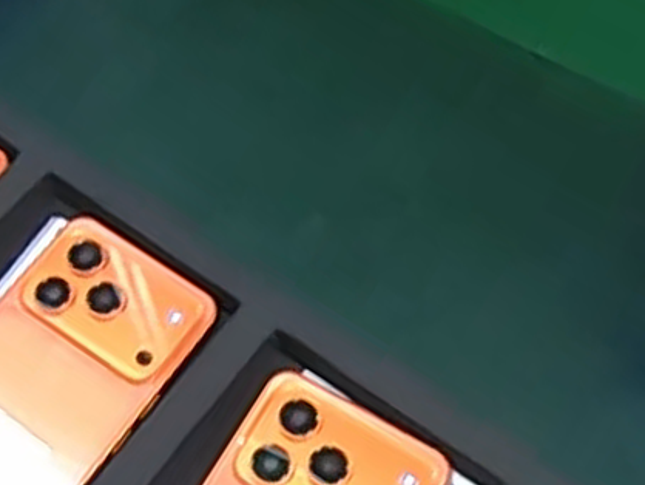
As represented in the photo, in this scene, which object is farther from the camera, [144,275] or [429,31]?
[429,31]

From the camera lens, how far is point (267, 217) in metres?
0.472

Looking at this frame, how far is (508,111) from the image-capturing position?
491mm

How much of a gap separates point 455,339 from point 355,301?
0.141ft

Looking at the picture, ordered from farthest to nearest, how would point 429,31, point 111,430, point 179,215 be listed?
point 429,31 → point 179,215 → point 111,430

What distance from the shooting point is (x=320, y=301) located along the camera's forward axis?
1.457ft

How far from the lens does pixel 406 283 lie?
1.512 feet

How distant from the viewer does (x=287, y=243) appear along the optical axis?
46.4cm

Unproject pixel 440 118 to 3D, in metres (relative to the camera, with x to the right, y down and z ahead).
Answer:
(0.053, -0.056, 0.494)

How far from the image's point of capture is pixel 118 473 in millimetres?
390

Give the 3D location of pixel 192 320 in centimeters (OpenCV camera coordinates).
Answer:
(-5.2, 3.1, 42.2)

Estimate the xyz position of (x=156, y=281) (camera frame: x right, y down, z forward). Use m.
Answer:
(-0.067, 0.016, 0.431)

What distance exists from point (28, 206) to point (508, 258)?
204 millimetres

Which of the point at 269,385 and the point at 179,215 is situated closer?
the point at 269,385

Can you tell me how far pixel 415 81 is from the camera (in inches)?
19.76

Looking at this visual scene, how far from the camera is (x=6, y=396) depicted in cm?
40.8

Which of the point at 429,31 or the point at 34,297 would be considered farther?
the point at 429,31

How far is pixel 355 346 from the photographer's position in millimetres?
427

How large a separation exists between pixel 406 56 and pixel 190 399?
200 mm

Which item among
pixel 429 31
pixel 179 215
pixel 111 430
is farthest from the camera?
pixel 429 31

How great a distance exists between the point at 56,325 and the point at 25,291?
19 millimetres

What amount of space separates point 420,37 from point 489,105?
49 mm

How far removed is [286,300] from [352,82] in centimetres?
12.2
